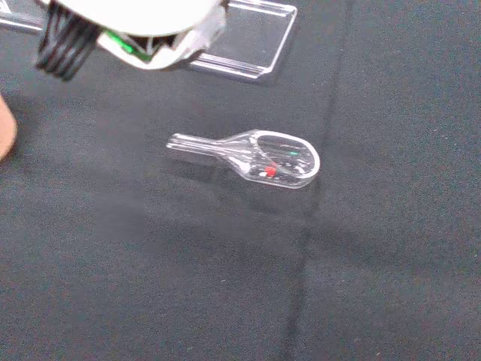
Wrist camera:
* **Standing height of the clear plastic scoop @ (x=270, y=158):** 1.9 centimeters
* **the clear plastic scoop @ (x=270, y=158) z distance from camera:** 32.2 centimeters
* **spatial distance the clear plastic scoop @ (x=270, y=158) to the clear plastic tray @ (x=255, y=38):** 14.8 centimeters
